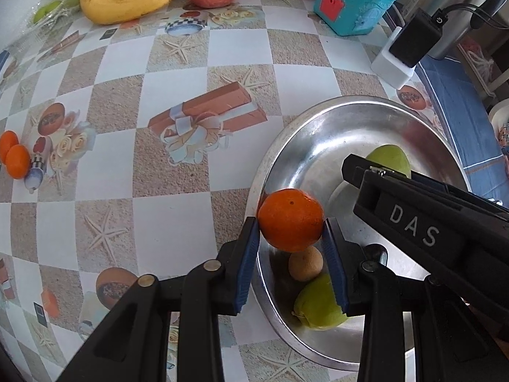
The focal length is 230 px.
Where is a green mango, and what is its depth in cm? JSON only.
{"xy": [317, 310], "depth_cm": 11.6}
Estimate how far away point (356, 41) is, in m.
0.261
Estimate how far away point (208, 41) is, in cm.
20.4
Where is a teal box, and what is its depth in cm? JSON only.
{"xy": [352, 0], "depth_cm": 20.1}
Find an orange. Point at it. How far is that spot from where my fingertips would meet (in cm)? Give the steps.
Where the fingertips would meet: pixel (287, 222), depth: about 13.1 cm
Orange: pixel (291, 217), depth: about 10.7 cm
Forward = object depth - fingertip depth = 10.7 - 13.1 = -2.4 cm
Right of the fingertips: about 0.2 cm
Down from the fingertips: about -0.9 cm
Total distance = sqrt(forward^2 + right^2 + down^2) = sqrt((-2.4)^2 + 0.2^2 + (-0.9)^2) = 2.6 cm
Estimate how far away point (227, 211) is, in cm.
15.8
